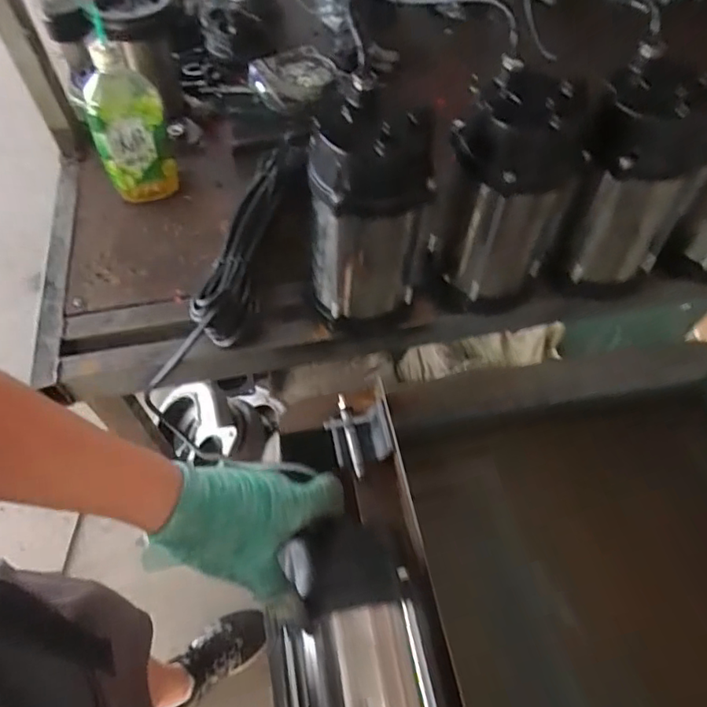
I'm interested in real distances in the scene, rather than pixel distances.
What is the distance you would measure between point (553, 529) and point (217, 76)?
0.954m

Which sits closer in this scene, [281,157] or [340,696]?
[340,696]

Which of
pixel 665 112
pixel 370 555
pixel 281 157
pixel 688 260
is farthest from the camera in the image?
pixel 281 157

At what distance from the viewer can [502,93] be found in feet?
1.810

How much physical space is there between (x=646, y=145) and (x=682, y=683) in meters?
0.636

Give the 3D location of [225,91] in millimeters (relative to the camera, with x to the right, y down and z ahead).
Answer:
(-237, -484, 1006)

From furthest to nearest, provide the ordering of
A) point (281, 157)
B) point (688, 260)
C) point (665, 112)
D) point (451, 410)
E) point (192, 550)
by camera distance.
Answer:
1. point (281, 157)
2. point (688, 260)
3. point (451, 410)
4. point (665, 112)
5. point (192, 550)

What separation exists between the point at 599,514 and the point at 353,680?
537 millimetres

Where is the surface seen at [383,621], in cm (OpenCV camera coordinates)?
(2.2, 19.8, 41.3)

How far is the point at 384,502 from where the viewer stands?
58.1 cm

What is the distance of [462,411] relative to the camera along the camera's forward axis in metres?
0.677

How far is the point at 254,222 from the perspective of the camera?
731 mm

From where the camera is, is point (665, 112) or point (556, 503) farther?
point (556, 503)

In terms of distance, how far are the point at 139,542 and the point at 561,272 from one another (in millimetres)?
1150

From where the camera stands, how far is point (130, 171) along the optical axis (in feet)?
2.573

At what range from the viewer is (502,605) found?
795mm

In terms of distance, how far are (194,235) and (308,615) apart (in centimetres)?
56.9

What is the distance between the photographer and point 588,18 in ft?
4.049

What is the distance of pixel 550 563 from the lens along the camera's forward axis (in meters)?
0.804

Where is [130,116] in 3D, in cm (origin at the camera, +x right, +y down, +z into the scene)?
(-29.9, -31.8, 72.6)

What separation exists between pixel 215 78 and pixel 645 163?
0.762 meters

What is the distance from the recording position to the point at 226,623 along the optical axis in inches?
48.37
